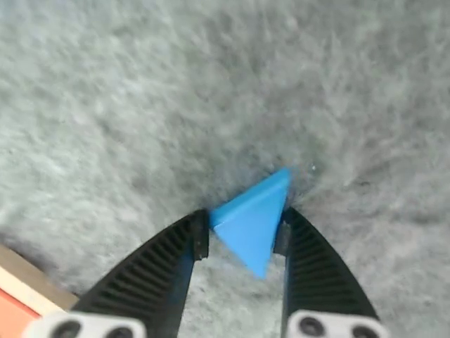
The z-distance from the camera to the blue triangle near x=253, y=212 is eleven centimetres.
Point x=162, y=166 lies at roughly eleven centimetres from the camera.
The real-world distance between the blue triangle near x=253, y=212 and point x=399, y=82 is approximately six centimetres.
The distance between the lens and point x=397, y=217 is twelve centimetres.
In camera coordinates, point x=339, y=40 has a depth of nine centimetres.
